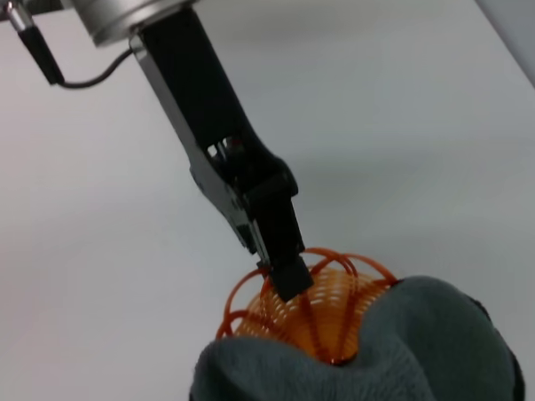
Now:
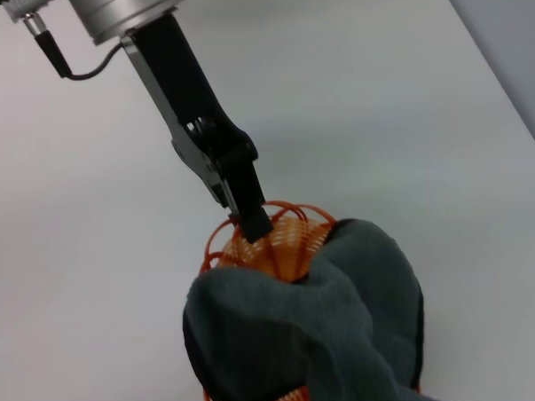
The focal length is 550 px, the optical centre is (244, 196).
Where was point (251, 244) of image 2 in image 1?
[284, 301]
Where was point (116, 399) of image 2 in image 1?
out of view
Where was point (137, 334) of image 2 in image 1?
[144, 396]
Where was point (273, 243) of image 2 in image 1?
[312, 301]
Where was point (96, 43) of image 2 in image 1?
[96, 44]
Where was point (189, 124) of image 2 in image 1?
[211, 148]
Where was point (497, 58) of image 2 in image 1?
out of view
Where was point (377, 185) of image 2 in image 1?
[429, 230]
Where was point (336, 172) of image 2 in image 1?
[381, 213]
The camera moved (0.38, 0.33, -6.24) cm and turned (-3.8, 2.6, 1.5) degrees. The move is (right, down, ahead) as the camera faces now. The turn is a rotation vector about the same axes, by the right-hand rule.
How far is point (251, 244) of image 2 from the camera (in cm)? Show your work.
Match in image 1: (284, 301)
Lens distortion: small
Corrected for the turn = (284, 301) rotated by (3.8, -2.6, -1.5) degrees = (261, 263)
Disparity in y = 263 - 244 = 19 px
Pixels from centre = 263 - 196 = 67 px
Depth = (focal length * move down - pixels from centre * move ahead) / disparity = (550 * 0.33 - 67 * (-6.24)) / 19 = (181.5 - (-418.08)) / 19 = 599.58 / 19 = 31.6 cm
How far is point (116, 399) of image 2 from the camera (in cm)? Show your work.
Match in image 1: out of view, so can't triangulate
Depth ~ 45.5 cm
